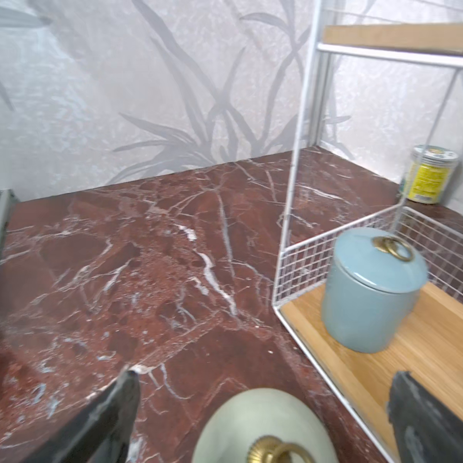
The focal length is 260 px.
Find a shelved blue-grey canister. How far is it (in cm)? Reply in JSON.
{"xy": [377, 277], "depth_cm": 20.9}
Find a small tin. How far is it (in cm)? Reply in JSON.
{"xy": [439, 161], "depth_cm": 47.6}
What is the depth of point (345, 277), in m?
0.224
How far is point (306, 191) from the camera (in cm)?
53.7
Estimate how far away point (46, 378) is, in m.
0.232
